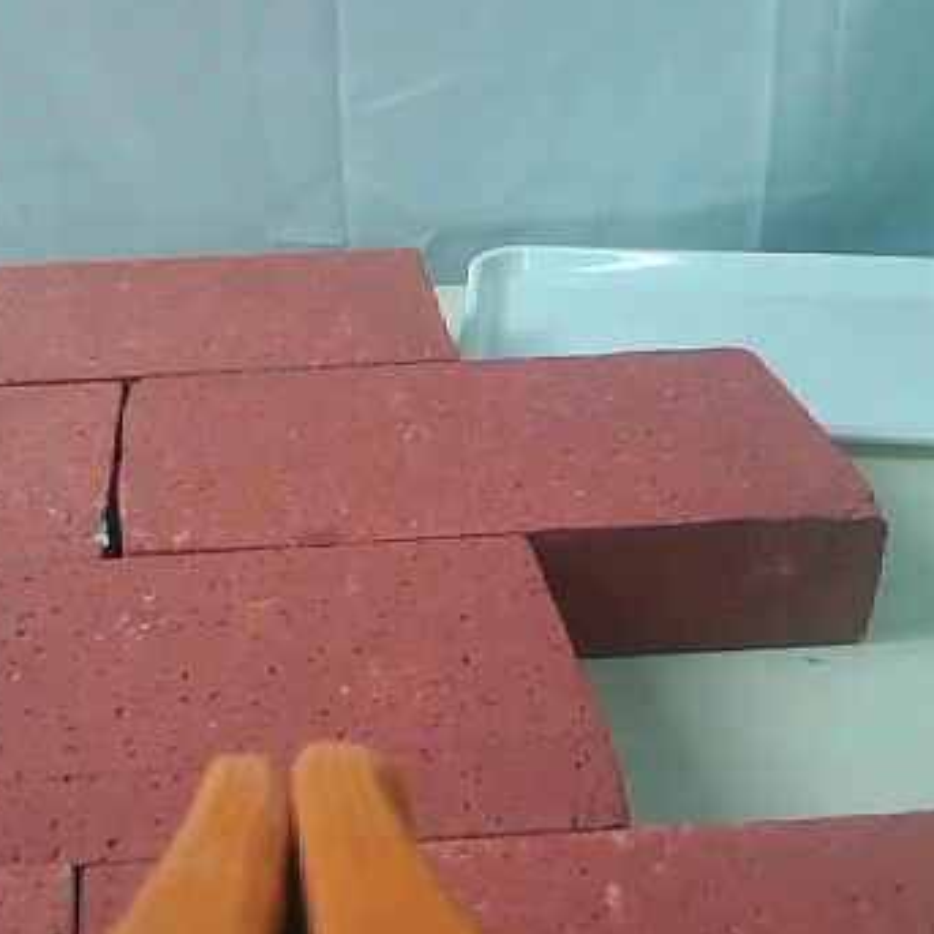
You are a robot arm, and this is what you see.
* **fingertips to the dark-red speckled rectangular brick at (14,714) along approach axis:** 19.6cm
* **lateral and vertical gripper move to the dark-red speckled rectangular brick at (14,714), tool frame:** 6.9cm to the left and 9.7cm down
